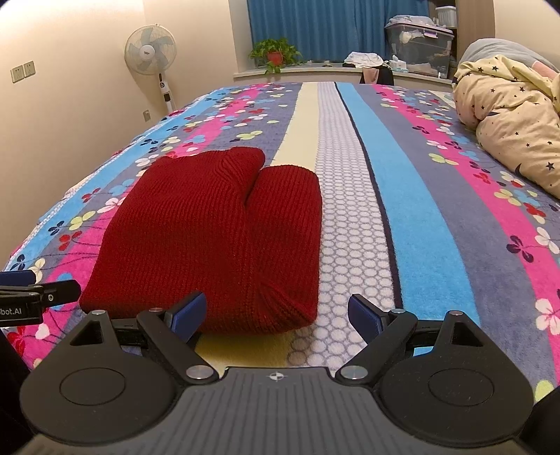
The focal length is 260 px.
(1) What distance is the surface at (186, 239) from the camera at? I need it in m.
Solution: 0.236 metres
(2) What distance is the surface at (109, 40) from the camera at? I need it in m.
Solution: 1.243 metres
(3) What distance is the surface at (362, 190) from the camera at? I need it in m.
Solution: 0.427 metres
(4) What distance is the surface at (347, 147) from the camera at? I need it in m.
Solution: 0.582 metres
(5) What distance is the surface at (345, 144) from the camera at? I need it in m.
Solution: 0.598 metres
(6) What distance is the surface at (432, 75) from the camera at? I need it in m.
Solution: 1.611 metres
